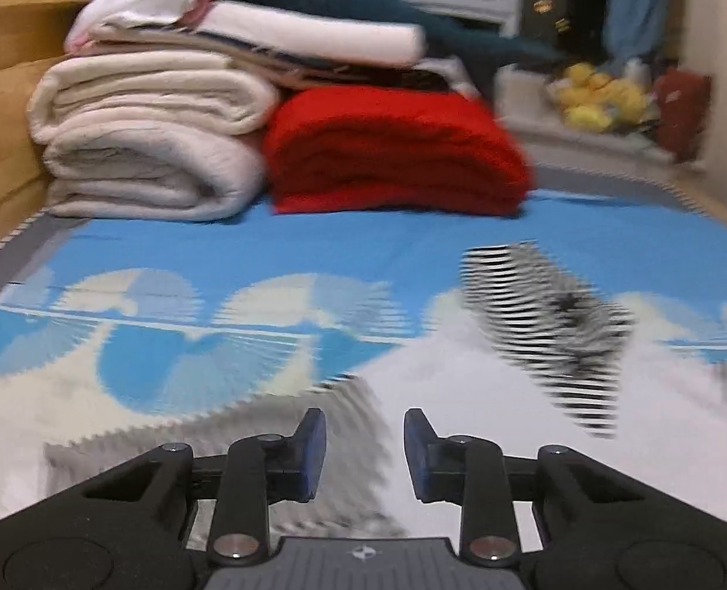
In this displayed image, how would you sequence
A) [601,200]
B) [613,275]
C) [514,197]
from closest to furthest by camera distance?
[613,275], [514,197], [601,200]

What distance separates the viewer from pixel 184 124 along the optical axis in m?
0.791

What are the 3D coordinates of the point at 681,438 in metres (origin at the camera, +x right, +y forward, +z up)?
(0.370, 0.388, -0.162)

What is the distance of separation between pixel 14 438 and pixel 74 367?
0.126 m

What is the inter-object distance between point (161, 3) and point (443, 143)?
68.4cm

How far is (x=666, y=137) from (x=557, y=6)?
38.89 inches

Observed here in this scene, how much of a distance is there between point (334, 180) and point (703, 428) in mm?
774

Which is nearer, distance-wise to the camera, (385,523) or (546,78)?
(385,523)

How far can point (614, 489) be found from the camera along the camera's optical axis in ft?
0.233

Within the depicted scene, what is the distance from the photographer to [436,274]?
687 millimetres

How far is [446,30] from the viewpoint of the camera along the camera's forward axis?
87.6cm

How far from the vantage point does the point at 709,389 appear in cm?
45.9

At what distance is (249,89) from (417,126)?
0.346m

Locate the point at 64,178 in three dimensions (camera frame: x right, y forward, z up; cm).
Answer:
(-69.5, 81.8, 27.9)

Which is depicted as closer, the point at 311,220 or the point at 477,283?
the point at 477,283

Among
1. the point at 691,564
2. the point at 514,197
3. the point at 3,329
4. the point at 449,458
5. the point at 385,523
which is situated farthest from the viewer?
the point at 514,197

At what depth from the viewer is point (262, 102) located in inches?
32.09

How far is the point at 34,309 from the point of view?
0.539 metres

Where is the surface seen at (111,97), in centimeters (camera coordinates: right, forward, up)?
(-54.6, 76.4, 43.5)

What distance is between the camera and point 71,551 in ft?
0.156

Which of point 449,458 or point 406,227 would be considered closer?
point 449,458

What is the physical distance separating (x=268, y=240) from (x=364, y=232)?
17.5 centimetres

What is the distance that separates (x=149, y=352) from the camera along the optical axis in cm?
48.5
